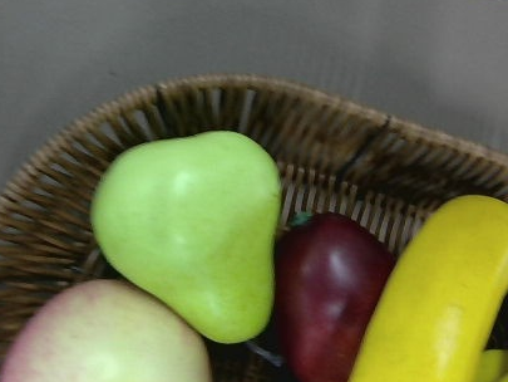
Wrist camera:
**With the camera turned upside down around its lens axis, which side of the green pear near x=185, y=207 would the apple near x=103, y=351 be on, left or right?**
Right.

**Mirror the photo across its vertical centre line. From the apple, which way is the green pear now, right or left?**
Left.

